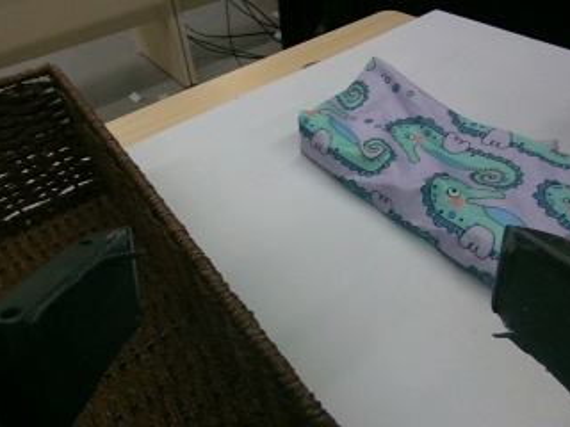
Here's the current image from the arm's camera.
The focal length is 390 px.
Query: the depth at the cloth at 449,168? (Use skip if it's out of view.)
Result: about 323 mm
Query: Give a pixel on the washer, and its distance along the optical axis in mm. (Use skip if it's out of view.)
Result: skip
